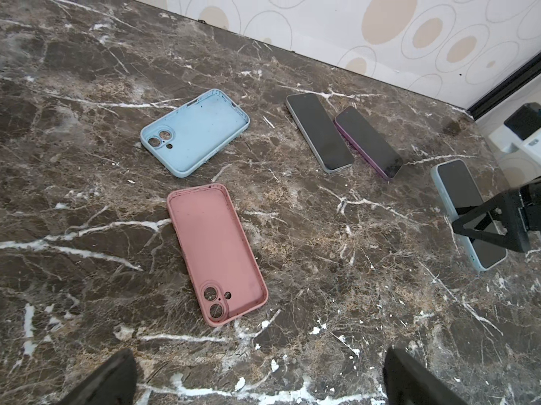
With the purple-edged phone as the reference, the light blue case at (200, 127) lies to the left in the picture.
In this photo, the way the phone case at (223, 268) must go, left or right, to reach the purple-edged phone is right.
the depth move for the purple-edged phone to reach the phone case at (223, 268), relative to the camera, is closer
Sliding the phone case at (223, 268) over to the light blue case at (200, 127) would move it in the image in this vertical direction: up.
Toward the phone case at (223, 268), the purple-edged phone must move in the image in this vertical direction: down.
